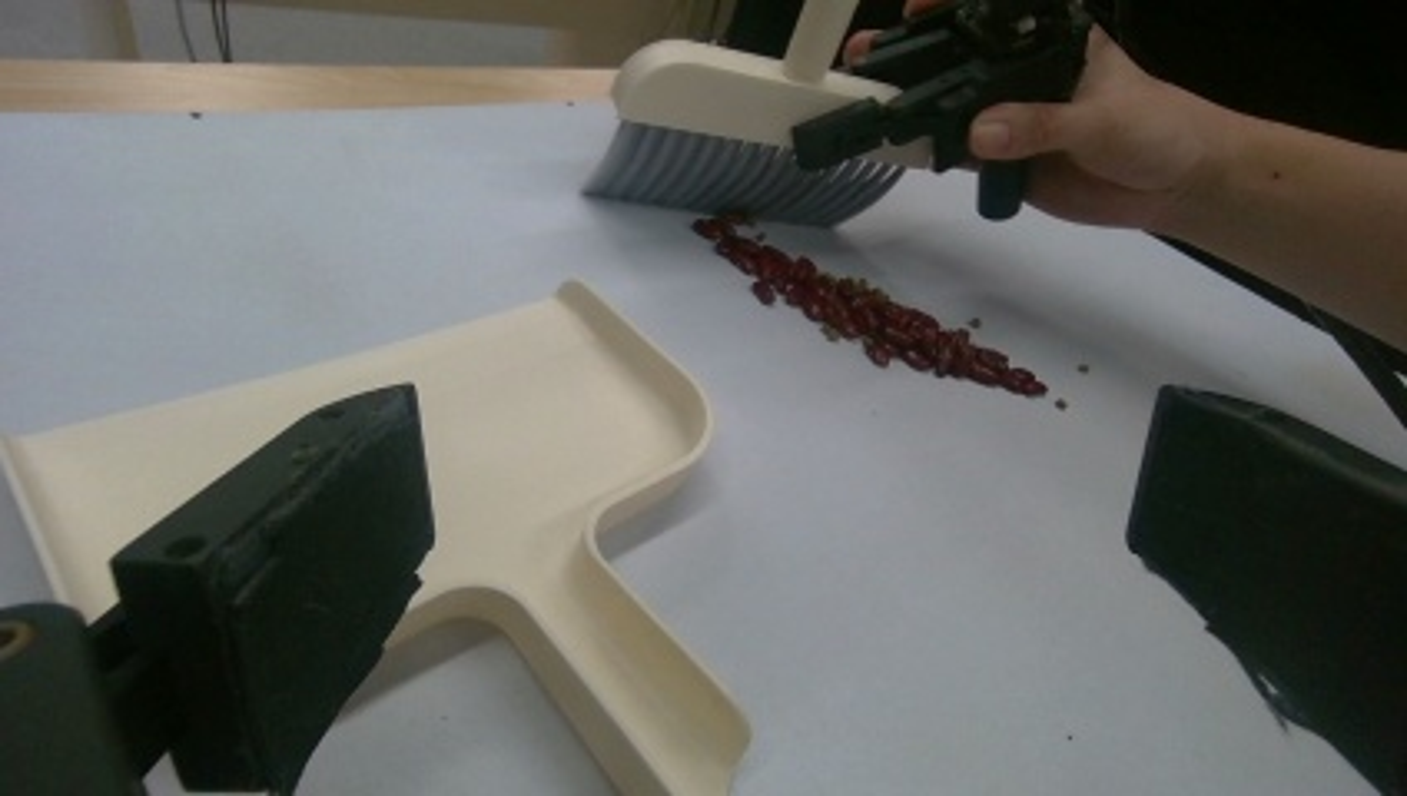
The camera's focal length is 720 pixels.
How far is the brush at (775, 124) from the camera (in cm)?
33.8
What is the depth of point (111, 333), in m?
0.218
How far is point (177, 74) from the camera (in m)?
0.380
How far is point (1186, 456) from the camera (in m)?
0.086
